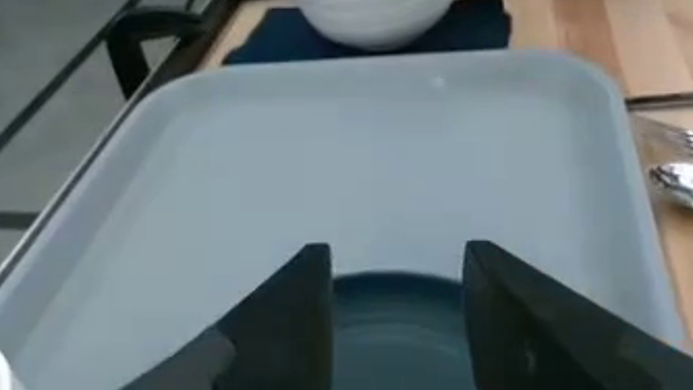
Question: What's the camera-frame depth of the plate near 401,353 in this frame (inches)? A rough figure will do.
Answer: 13 inches

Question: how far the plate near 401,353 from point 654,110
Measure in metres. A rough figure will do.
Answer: 0.25 metres

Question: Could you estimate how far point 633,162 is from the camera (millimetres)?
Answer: 377 millimetres

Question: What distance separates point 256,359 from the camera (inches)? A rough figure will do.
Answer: 3 inches

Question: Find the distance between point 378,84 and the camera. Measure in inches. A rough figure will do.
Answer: 20 inches

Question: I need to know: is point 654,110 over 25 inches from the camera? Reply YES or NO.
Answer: NO

